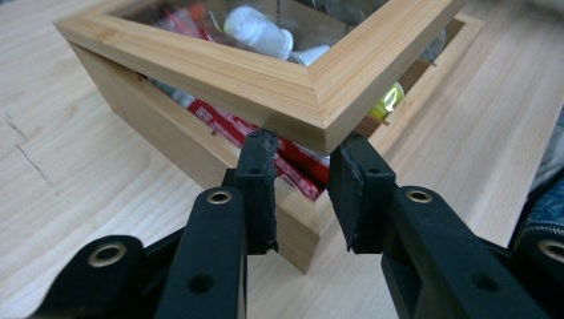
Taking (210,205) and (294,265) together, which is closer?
(210,205)

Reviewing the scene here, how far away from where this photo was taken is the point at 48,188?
8.72 inches

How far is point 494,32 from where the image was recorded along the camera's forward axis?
13.86 inches

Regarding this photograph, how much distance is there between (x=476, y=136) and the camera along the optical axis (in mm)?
259

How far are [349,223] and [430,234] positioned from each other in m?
0.030

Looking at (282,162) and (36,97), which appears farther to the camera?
(36,97)

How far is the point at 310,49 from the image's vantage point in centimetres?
23.3

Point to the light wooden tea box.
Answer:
(153,125)

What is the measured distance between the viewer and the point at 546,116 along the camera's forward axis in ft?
0.902

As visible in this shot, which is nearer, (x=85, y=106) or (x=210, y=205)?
(x=210, y=205)

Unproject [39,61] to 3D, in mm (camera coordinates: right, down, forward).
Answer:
(-259, -105, 306)

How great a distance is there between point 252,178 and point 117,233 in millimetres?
171

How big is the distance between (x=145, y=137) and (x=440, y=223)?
0.236m

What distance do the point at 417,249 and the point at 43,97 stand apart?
34.6cm

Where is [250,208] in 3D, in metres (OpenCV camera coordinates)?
(-0.009, 0.014, 0.082)

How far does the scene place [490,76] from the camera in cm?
30.5

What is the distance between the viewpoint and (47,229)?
203 mm

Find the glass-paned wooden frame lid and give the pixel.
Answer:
(266, 80)

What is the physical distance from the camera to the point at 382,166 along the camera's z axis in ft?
0.269
